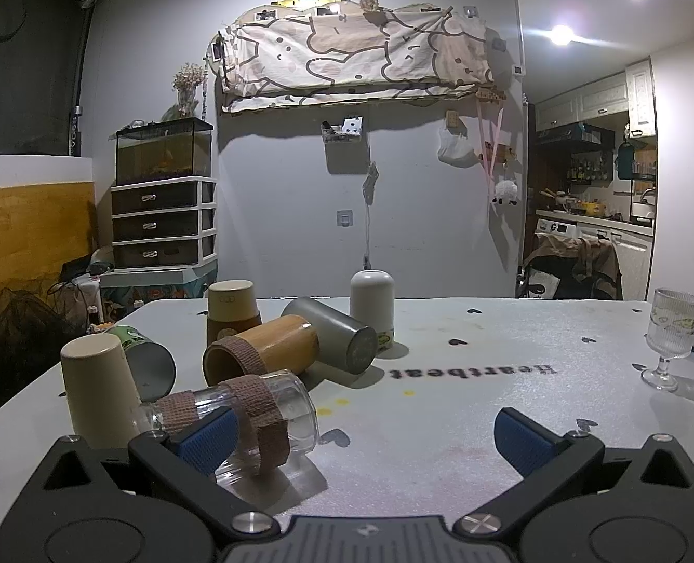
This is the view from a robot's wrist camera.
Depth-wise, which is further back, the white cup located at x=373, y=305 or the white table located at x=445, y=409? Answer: the white cup
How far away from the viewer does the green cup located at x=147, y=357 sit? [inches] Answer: around 14.0 in
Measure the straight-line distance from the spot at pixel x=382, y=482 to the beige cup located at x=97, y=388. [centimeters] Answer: around 23.0 cm
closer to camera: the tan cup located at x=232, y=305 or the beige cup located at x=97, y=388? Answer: the beige cup
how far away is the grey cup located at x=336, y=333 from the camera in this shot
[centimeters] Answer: around 43.8 cm
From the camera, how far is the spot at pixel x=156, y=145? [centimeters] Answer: around 109.9 cm
